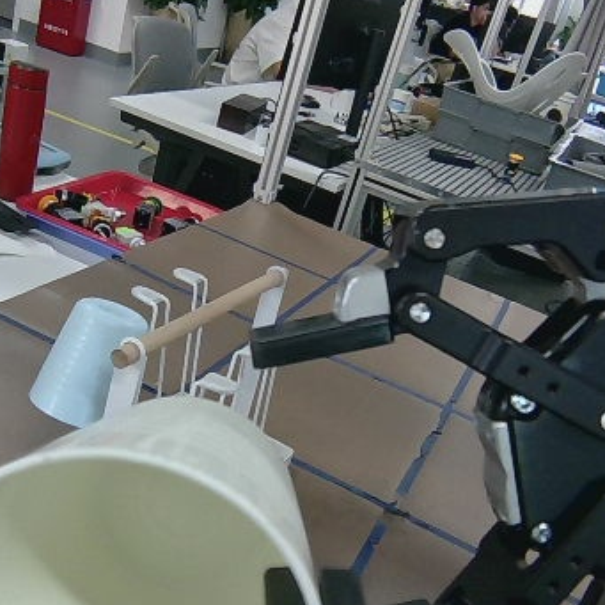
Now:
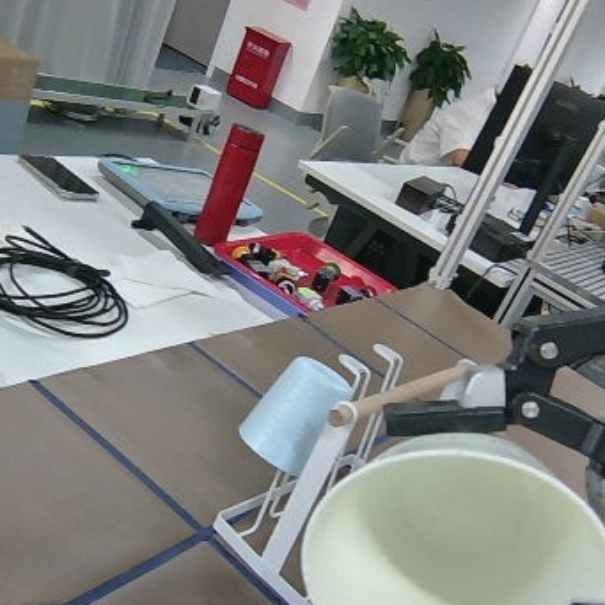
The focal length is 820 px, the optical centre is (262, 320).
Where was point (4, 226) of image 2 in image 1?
out of view
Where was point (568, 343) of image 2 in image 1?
moved
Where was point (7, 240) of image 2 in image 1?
out of view
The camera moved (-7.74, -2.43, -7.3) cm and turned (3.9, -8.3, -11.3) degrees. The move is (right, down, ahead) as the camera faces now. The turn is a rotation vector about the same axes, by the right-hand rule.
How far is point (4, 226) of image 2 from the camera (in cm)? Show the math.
In image 1: out of view, so can't triangulate
Depth ~ 119.0 cm
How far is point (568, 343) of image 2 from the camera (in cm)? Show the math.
In image 1: it moved, so can't triangulate
Depth ~ 29.0 cm
